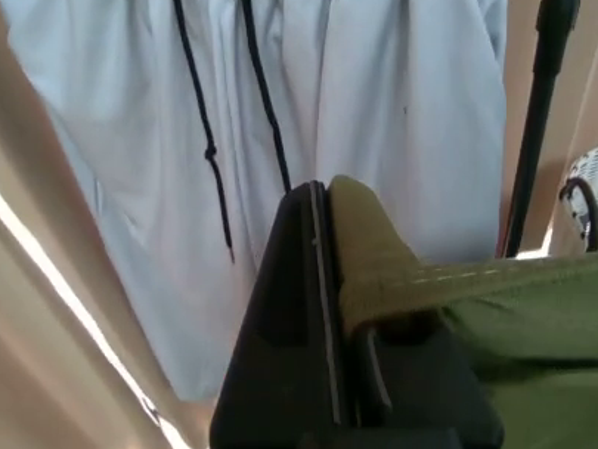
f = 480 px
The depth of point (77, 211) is 53.2 cm.
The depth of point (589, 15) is 66.2 cm.
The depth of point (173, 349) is 70.3 cm.
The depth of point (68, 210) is 52.2 cm.
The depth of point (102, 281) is 59.7 cm.
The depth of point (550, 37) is 44.3 cm.
